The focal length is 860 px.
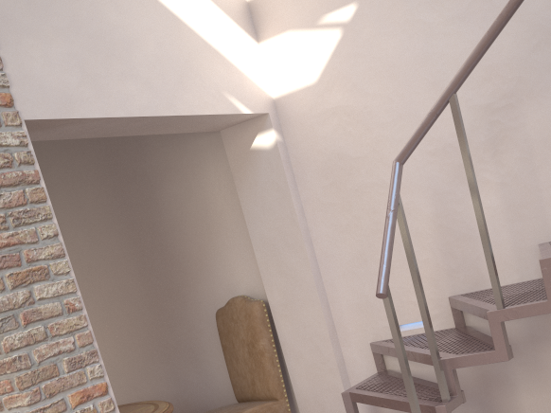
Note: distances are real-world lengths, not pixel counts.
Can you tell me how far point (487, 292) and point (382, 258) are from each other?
119cm

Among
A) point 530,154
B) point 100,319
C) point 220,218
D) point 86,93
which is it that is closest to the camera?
point 86,93

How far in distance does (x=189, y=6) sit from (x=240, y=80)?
18.7 inches

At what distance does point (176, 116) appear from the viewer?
472cm

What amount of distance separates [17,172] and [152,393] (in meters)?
2.97

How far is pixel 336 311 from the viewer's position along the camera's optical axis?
5371 mm

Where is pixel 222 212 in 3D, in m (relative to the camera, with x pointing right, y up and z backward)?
(-0.34, -0.05, -5.79)

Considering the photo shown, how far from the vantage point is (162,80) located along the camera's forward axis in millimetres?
4690

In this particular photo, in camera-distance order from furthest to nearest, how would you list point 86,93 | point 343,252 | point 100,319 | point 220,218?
point 100,319 → point 220,218 → point 343,252 → point 86,93

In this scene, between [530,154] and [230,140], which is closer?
[530,154]

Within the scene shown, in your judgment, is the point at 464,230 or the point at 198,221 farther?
the point at 198,221

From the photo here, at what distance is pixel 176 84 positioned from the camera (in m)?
4.77

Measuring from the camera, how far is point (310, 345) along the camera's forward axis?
5.40 metres

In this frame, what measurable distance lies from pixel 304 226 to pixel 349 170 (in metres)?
0.46

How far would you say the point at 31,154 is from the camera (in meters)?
3.88

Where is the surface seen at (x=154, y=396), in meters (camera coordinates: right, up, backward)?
(-0.90, -1.39, -6.35)

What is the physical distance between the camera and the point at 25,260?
3.69 metres

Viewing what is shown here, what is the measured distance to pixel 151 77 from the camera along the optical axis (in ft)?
15.2

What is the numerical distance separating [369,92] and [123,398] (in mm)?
3050

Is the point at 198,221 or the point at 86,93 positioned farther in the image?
the point at 198,221

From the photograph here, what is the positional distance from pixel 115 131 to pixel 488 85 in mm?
1950

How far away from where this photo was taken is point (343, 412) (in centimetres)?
532

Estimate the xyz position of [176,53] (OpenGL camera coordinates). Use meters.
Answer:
(-0.50, 0.76, -4.84)
